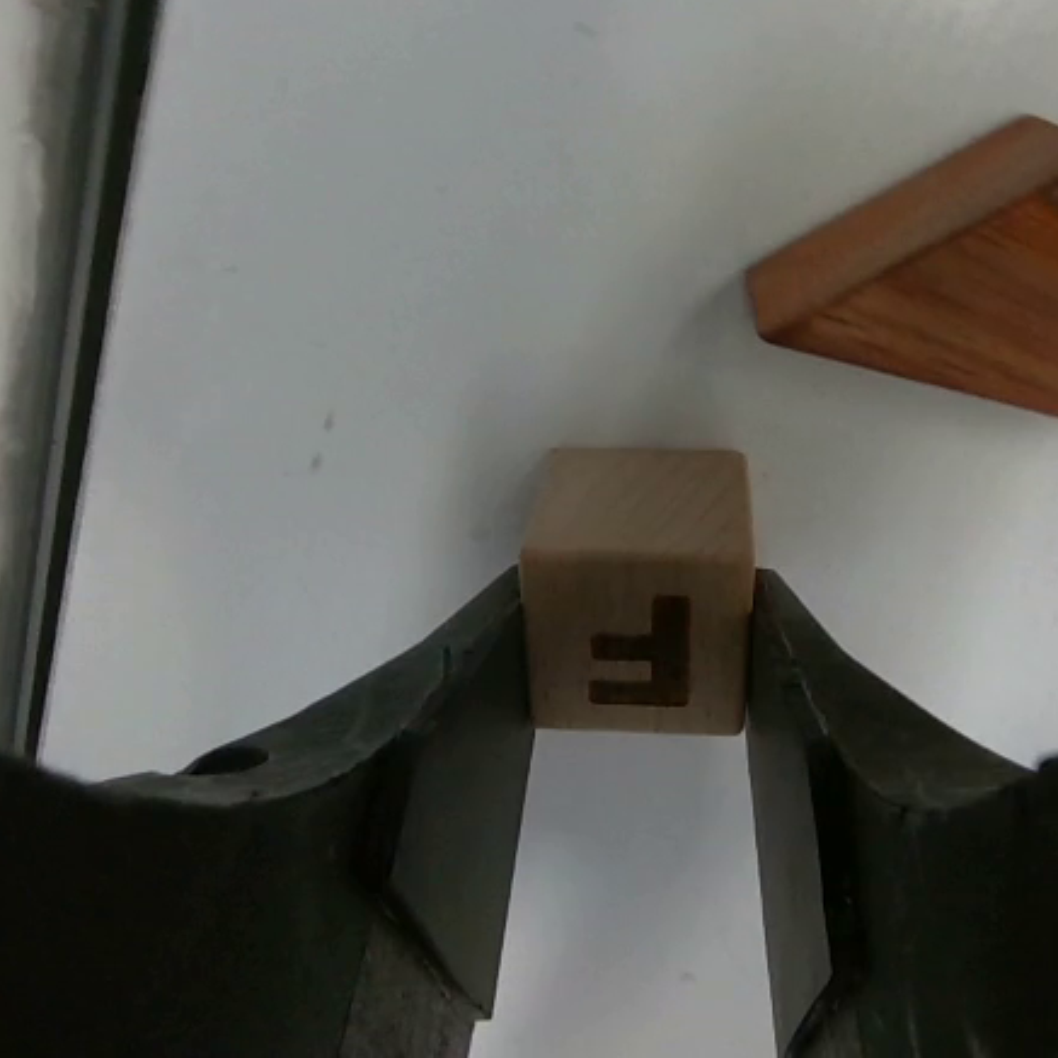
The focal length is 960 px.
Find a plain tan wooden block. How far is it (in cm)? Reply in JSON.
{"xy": [637, 555], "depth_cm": 12.1}
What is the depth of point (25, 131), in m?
0.123
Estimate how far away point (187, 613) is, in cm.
16.2
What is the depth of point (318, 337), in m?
0.138
